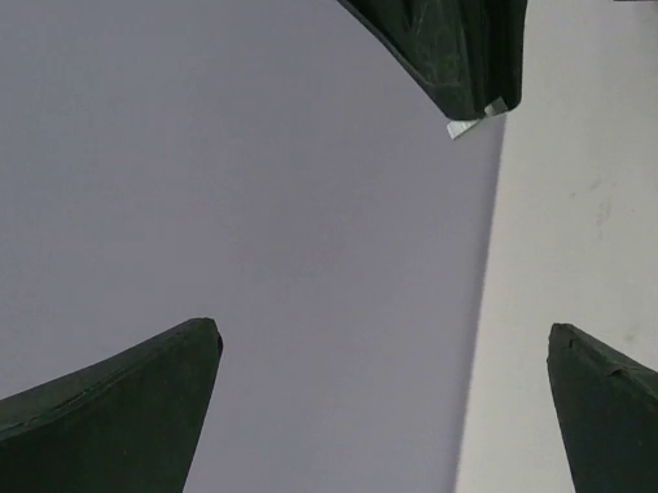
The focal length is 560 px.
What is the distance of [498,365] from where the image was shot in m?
0.630

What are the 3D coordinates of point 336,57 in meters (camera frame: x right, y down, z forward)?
(0.011, -0.219, 0.663)

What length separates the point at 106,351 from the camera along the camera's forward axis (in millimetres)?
581

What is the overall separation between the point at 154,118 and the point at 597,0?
478mm

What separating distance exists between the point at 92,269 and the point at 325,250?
238 mm

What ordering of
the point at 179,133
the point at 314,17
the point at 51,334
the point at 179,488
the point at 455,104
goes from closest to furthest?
the point at 179,488
the point at 455,104
the point at 51,334
the point at 179,133
the point at 314,17

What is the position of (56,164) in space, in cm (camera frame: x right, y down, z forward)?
(-25.9, -7.8, 57.7)

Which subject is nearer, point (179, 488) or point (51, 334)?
point (179, 488)

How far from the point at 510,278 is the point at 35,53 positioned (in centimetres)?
54.0

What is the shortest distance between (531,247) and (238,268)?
12.73 inches

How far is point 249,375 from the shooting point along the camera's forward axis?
0.620 m

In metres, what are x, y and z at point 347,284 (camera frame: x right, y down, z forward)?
(0.024, 0.044, 0.656)

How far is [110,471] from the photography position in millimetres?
100

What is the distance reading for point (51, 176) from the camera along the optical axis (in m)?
0.575

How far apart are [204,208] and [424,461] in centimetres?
39.8

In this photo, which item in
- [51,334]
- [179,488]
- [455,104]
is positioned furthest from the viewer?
[51,334]

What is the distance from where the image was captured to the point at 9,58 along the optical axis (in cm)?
57.1

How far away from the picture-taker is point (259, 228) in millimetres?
630

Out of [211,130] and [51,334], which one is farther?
[211,130]

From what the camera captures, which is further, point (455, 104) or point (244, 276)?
point (244, 276)

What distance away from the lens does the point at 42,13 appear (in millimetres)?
580

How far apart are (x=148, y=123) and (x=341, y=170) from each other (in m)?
0.209

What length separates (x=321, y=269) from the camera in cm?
64.8
